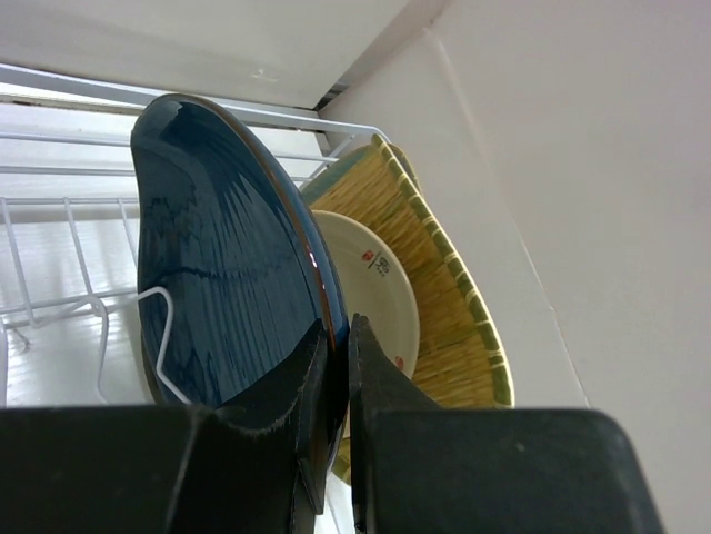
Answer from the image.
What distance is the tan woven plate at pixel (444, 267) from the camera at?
9.8 inches
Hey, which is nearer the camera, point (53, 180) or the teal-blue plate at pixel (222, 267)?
The teal-blue plate at pixel (222, 267)
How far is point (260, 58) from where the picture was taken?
15.8 inches
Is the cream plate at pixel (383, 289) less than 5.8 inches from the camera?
No
